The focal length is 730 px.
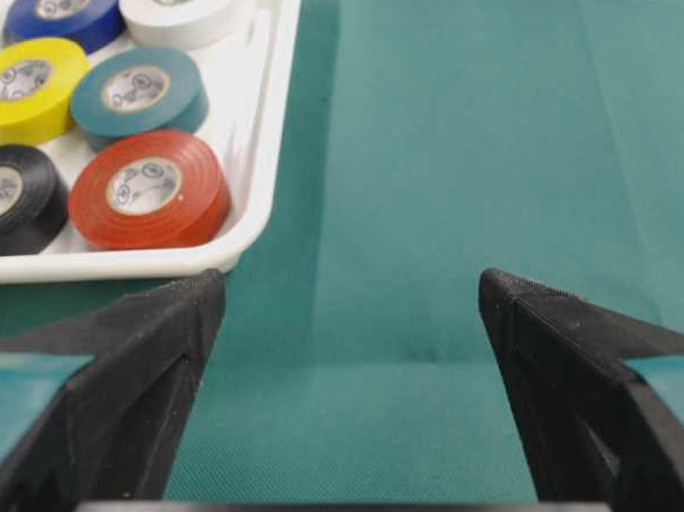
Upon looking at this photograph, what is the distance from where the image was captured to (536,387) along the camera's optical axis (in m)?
0.136

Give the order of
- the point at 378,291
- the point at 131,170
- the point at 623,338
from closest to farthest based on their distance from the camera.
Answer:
the point at 623,338 → the point at 378,291 → the point at 131,170

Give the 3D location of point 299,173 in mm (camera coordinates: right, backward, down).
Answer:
(-21, -369, -42)

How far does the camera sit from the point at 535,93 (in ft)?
1.257

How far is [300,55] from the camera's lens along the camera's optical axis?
0.428m

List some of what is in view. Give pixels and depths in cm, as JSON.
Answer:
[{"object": "red-orange roll", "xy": [148, 189], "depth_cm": 37.1}, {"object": "case", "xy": [250, 203], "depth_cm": 30.5}]

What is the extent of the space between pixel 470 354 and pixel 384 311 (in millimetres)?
41

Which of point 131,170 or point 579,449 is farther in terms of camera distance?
point 131,170

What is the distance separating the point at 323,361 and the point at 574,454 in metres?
0.183

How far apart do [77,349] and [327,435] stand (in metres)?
0.184

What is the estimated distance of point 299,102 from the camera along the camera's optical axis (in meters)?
0.402

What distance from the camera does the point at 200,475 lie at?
0.279 m

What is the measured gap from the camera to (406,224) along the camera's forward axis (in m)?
0.341

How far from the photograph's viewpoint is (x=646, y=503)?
0.087 m

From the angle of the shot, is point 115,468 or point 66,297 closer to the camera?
point 115,468

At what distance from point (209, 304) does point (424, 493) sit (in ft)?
0.454

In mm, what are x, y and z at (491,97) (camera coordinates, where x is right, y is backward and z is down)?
(78, -386, -84)

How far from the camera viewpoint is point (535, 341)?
0.125 metres
